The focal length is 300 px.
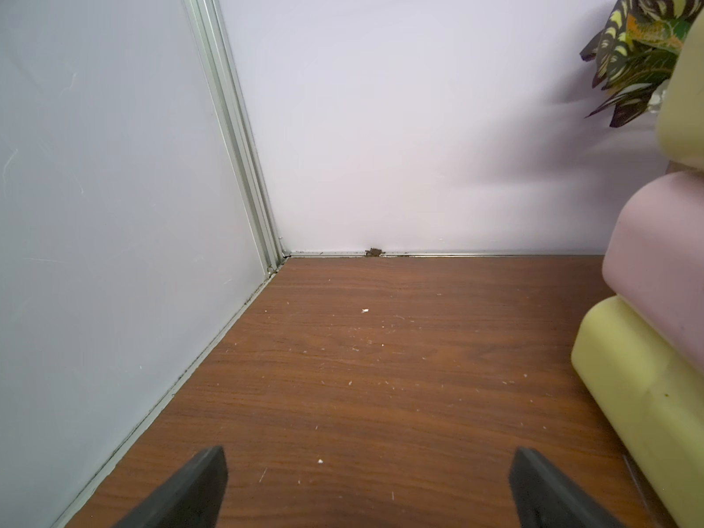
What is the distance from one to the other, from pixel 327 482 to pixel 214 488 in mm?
139

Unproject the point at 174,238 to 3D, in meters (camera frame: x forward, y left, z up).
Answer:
(0.366, 0.213, 0.027)

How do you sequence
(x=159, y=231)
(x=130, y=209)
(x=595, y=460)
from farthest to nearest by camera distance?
1. (x=159, y=231)
2. (x=130, y=209)
3. (x=595, y=460)

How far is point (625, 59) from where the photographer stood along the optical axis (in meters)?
0.236

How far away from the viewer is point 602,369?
187mm

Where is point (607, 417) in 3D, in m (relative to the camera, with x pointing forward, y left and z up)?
(0.184, -0.170, -0.095)

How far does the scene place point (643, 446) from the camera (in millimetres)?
154

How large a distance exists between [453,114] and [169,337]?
442 millimetres

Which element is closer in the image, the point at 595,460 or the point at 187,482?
the point at 187,482

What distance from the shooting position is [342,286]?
414 mm

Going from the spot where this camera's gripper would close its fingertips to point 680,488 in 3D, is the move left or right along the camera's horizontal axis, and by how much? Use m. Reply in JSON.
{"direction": "right", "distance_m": 0.159}

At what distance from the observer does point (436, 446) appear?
0.678 feet

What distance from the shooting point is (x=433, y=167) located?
1.435ft

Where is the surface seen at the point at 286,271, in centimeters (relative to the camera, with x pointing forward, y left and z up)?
(47.8, 10.3, -1.4)

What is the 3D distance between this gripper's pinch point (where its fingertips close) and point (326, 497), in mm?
131

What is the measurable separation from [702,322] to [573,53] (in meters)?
0.346

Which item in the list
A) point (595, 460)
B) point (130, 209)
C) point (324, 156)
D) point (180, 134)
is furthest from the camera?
point (324, 156)

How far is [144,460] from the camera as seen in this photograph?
8.99 inches

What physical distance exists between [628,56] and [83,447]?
548mm

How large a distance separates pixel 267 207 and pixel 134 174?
0.692 ft

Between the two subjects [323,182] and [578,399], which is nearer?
[578,399]

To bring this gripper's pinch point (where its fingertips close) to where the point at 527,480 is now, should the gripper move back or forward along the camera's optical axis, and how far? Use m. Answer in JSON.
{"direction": "back", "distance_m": 0.018}

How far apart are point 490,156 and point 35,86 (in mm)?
464

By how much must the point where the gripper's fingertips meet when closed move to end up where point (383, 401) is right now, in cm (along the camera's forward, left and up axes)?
(15.5, -2.4, -5.3)

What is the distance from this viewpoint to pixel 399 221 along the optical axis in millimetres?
486

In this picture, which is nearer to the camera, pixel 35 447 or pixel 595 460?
pixel 595 460

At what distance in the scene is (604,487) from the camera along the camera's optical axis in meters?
0.170
